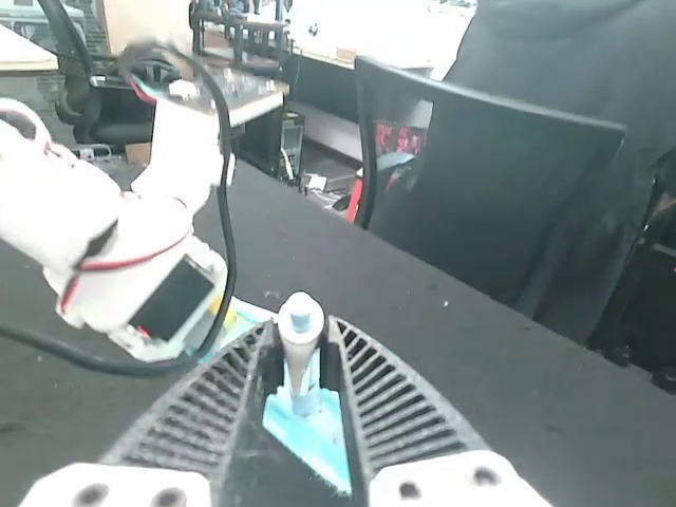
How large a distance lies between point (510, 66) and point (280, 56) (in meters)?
0.847

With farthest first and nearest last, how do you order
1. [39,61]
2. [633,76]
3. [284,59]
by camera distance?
[284,59] > [39,61] > [633,76]

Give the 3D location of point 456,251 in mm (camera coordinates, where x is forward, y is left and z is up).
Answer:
(762, -198, -7)

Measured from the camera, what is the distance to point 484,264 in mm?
739

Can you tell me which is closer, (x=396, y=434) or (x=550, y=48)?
(x=396, y=434)

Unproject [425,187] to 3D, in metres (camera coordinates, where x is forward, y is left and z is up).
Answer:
(0.768, -0.149, 0.096)

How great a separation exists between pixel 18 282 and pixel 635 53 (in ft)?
2.379

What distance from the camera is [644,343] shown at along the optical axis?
3.657 ft

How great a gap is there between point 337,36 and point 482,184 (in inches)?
37.74

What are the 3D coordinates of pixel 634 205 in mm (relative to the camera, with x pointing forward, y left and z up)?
(622, -390, 54)

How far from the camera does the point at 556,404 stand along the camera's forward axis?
1.256ft

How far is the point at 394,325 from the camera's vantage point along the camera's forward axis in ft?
1.449

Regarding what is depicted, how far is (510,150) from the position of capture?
65.9 centimetres

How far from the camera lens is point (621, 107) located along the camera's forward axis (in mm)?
606

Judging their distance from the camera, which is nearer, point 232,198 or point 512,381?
point 512,381

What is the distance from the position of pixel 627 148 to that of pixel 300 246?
1.435ft

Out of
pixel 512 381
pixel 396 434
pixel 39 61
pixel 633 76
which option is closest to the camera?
pixel 396 434

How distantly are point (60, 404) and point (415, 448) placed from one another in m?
0.331

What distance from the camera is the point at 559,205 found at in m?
0.644

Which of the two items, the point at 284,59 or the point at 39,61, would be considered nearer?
the point at 39,61

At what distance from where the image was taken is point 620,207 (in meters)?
0.632

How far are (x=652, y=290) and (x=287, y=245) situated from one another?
93.1 centimetres

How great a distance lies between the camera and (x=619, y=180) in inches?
24.78
